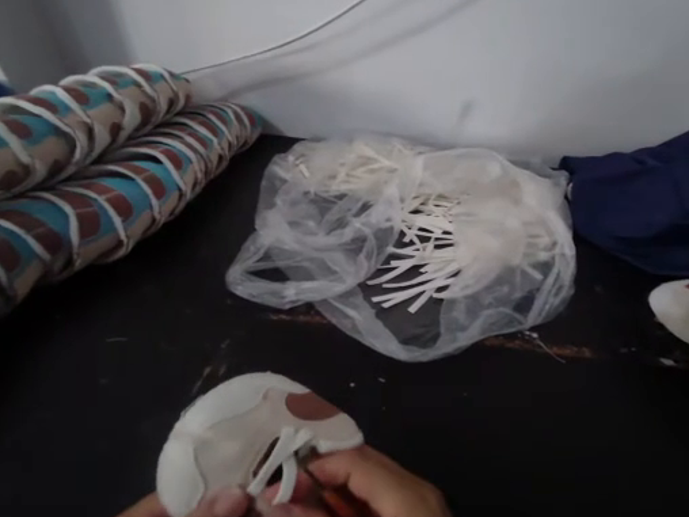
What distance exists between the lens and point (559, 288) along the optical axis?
395mm

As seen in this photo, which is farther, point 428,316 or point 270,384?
point 428,316

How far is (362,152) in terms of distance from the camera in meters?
0.536

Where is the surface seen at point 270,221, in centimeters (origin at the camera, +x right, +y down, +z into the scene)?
(-7.7, -5.2, 45.0)

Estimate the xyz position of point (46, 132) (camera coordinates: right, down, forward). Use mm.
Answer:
(-262, -147, 375)

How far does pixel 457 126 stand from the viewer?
58.5 centimetres

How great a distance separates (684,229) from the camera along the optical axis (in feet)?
1.491

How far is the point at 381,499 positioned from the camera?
0.234m

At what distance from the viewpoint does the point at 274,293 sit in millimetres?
408

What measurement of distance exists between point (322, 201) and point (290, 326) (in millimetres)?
198

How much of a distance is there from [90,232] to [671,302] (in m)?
0.559

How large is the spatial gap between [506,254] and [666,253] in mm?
191

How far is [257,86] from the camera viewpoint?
0.579 meters

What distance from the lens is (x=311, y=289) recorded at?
16.15 inches

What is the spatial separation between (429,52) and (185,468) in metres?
0.579

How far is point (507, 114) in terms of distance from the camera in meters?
0.567

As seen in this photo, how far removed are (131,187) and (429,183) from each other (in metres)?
0.311

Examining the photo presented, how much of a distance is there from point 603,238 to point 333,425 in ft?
1.382

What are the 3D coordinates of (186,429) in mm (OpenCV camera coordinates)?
(-77, 110, 241)
